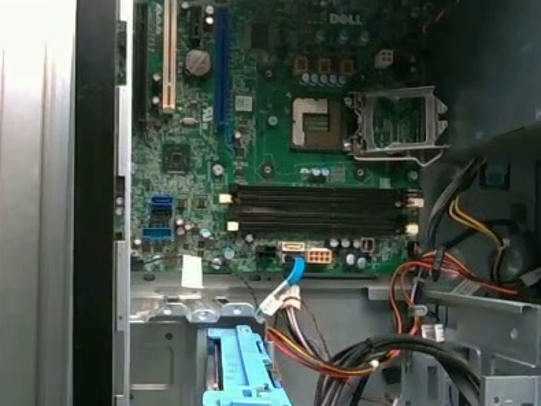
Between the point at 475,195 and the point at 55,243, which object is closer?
the point at 55,243

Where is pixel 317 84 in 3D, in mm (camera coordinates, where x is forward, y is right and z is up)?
(442, 35, 92)

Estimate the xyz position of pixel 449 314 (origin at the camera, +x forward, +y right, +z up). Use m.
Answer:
(0.400, 0.128, -0.081)

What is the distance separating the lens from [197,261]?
1.200 ft

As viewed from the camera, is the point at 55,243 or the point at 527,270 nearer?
the point at 55,243

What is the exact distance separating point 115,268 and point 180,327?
0.176m

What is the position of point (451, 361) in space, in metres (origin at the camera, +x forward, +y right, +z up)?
(0.356, 0.116, -0.103)

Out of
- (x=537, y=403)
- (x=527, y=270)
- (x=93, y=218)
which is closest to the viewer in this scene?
(x=93, y=218)

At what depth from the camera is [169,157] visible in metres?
0.414

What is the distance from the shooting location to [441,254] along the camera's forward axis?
41.5cm

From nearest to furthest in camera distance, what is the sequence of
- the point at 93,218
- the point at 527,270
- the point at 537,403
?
the point at 93,218 < the point at 537,403 < the point at 527,270

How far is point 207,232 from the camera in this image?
1.338 ft

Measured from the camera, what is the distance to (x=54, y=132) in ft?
1.364

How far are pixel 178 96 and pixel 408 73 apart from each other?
0.184 meters

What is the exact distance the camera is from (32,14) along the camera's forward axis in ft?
1.379

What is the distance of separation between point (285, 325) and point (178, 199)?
0.426 ft

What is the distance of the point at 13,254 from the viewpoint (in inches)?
15.82

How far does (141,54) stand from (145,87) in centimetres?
2.6

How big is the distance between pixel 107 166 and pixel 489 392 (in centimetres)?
23.3

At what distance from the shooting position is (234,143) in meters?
0.425

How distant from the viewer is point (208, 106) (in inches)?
16.70

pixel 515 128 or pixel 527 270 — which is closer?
pixel 515 128

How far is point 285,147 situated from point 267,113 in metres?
0.030
